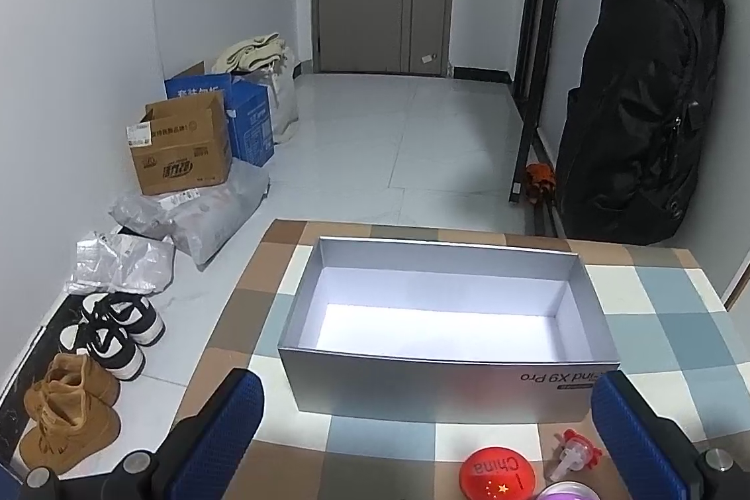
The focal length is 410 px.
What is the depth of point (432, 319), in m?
0.30
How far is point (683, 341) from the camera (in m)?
0.28
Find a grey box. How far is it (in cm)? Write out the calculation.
Position in the image: (417, 331)
Opposite edges: (445, 422), (453, 243)
Apparent span = √((453 - 445)² + (422 - 243)²) = 179 px
Real span ≈ 11.4 cm
Distance = focal length × real span / apparent span = 410 × 11.4 / 179 = 26.1 cm
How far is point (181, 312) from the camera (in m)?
0.81
